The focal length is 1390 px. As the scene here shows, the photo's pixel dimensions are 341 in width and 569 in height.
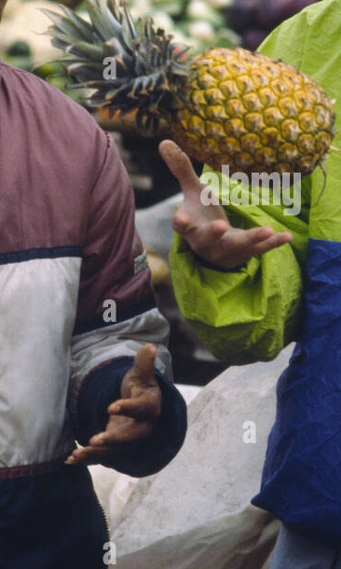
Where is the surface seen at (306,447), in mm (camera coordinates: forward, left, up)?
(2604, -256, -305)

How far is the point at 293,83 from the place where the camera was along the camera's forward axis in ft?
7.69

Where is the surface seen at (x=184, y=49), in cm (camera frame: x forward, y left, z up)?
(234, -2, 40)

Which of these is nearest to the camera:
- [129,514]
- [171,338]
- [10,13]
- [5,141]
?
[5,141]

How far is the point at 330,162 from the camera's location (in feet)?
8.62

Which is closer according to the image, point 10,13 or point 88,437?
point 88,437

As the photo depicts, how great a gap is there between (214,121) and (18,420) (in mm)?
745

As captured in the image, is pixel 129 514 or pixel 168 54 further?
pixel 129 514

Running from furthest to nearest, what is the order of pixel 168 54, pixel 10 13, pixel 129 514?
pixel 10 13
pixel 129 514
pixel 168 54

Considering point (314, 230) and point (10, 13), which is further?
point (10, 13)

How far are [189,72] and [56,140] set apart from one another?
53 centimetres

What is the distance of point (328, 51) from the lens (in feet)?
8.78

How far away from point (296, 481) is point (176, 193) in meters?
2.72

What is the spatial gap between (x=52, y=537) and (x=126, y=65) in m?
0.98

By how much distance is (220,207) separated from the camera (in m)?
2.41

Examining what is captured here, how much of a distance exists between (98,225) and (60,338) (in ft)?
0.78

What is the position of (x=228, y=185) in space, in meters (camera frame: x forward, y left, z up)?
(2.50, -0.10, 0.18)

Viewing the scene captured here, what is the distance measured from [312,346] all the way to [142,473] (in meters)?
0.44

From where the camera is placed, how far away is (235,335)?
253cm

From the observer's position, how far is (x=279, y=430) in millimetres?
2707

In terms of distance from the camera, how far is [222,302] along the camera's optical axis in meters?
2.48

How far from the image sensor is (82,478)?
2850 millimetres

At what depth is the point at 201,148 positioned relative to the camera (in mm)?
2330
